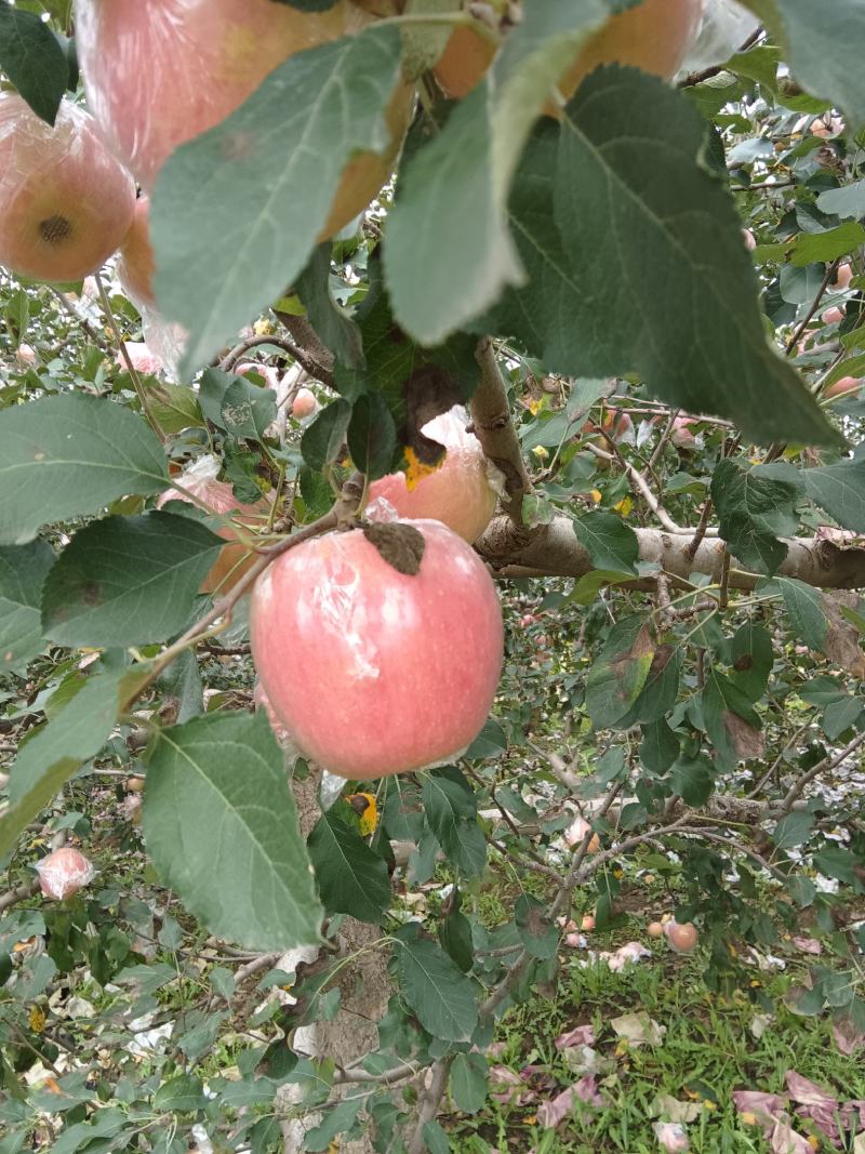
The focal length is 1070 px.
The span of the red apple at pixel (377,650) from edge to edge is 8.3 cm.
In reality, the large green leaf at pixel (643,262) is 6.1 cm wide.
Looking through the camera, the red apple at pixel (377,650) is about 34.0 cm away.
